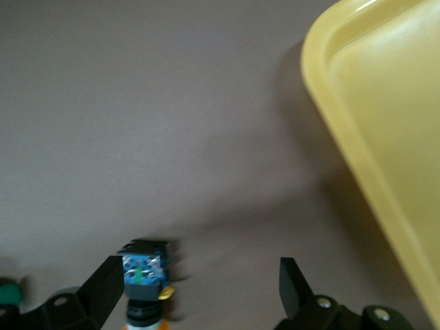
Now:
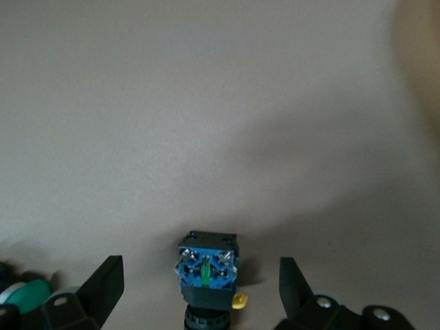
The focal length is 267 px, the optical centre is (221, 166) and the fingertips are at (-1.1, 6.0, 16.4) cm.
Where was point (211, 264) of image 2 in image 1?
[142, 267]
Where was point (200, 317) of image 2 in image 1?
[136, 306]
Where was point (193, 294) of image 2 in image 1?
[130, 290]
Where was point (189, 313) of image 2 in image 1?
[129, 304]
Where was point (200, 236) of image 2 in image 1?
[136, 245]
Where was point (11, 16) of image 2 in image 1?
out of view
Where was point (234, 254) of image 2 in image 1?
[160, 257]
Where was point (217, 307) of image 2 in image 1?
[148, 299]
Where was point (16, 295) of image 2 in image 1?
out of view
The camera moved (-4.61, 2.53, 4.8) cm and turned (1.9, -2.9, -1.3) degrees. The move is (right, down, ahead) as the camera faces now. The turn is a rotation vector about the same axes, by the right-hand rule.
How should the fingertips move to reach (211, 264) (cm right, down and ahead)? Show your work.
Same point in image 1: (142, 267)
Lens distortion: small
Corrected for the turn = (142, 267) rotated by (-1.9, 2.9, 1.3) degrees = (153, 274)
Parallax in x = 153 - 211 = -58 px
Pixels from centre = 153 - 221 = -68 px
Depth = (focal length * move right - pixels from centre * move ahead) / parallax = (267 * (-4.61) - (-68) * 4.8) / (-58) = (-1230.87 - (-326.4)) / (-58) = -904.47 / (-58) = 15.6 cm
Right of the camera = (x - centre x) * depth / focal length = (211 - 221) * 15.6 / 267 = -0.6 cm
Down from the camera = (y - centre y) * depth / focal length = (264 - 166) * 15.6 / 267 = 5.7 cm
Offset = (right, down, depth) - fingertips = (-0.6, 5.7, 15.6) - (-1.1, 6.0, 16.4) = (0.5, -0.3, -0.8) cm
Between the fingers? yes
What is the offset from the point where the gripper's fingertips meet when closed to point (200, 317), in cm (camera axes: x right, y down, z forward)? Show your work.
Same point in image 1: (136, 306)
Lens distortion: small
Corrected for the turn = (136, 306) rotated by (-1.9, 2.9, 1.3) degrees = (146, 313)
Parallax in x = 146 - 200 = -54 px
Pixels from centre = 146 - 221 = -75 px
Depth = (focal length * move right - pixels from centre * move ahead) / parallax = (267 * (-4.61) - (-75) * 4.8) / (-54) = (-1230.87 - (-360)) / (-54) = -870.87 / (-54) = 16.1 cm
Right of the camera = (x - centre x) * depth / focal length = (200 - 221) * 16.1 / 267 = -1.3 cm
Down from the camera = (y - centre y) * depth / focal length = (317 - 166) * 16.1 / 267 = 9.1 cm
Offset = (right, down, depth) - fingertips = (-1.3, 9.1, 16.1) - (-1.1, 6.0, 16.4) = (-0.2, 3.1, -0.3) cm
Between the fingers? no
